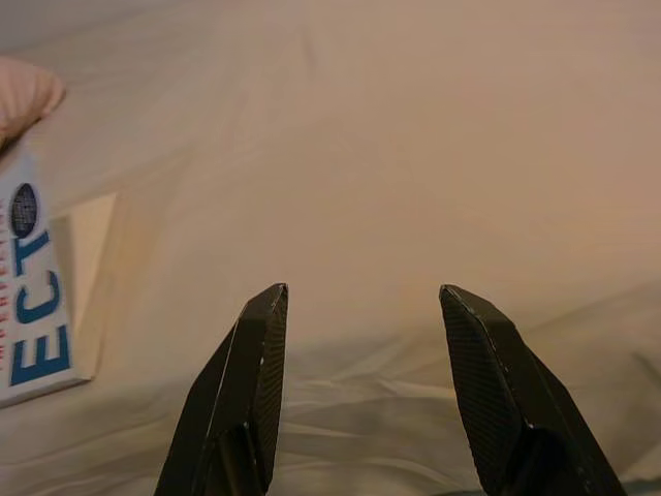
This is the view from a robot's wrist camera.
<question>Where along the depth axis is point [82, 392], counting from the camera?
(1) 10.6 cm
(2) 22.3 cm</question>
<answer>(2)</answer>
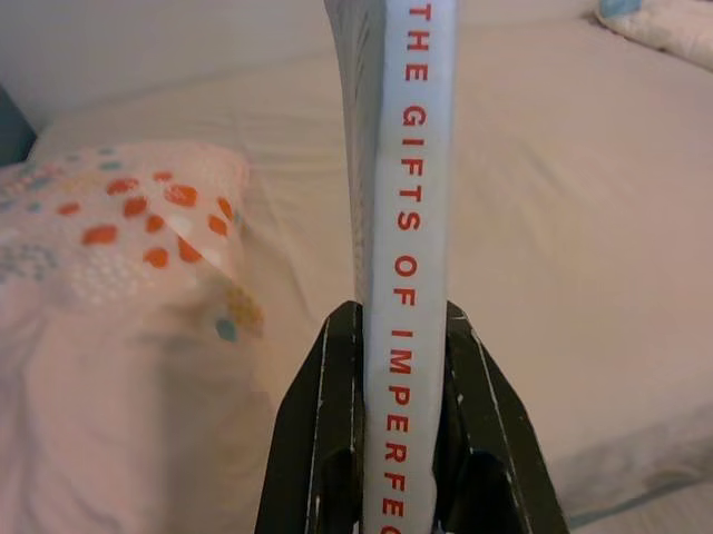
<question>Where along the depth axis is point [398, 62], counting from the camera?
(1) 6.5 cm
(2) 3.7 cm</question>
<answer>(1)</answer>
